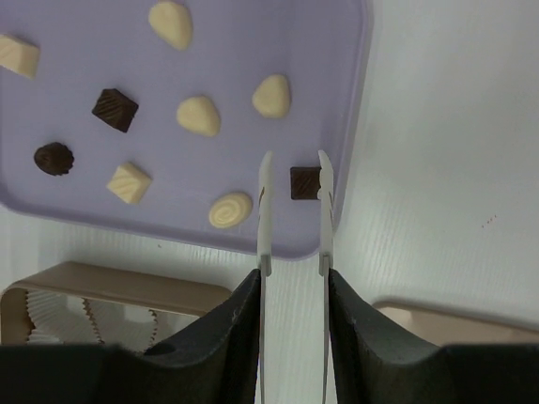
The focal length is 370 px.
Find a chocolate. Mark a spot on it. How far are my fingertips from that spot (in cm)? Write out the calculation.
Where the fingertips would meet: pixel (294, 277), depth ≈ 14.9 cm
Chocolate: pixel (115, 108), depth ≈ 29.3 cm
Forward = object depth − fingertip depth = 29.3 − 14.9 = 14.4 cm
Right of the fingertips ≈ -14.5 cm
Down from the fingertips ≈ -11.5 cm
Total distance = √(forward² + right² + down²) = √(14.4² + (-14.5)² + (-11.5)²) = 23.4 cm
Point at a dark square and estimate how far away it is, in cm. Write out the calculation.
Pixel: (305, 183)
Edges: (305, 167), (305, 199)
Apparent span = 199 − 167 = 32 px
Actual span ≈ 2.5 cm
Depth = focal length × actual span ÷ apparent span = 370 × 2.5 ÷ 32 = 28.9 cm
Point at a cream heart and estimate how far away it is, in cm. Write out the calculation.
Pixel: (197, 112)
Edges: (177, 108), (220, 120)
Apparent span = √((220 − 177)² + (120 − 108)²) = 45 px
Actual span ≈ 3.4 cm
Depth = focal length × actual span ÷ apparent span = 370 × 3.4 ÷ 45 = 28.0 cm
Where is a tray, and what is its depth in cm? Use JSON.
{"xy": [97, 46], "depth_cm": 29.8}
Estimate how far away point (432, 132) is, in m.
0.287
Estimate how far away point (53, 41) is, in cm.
30.1
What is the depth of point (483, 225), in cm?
29.8
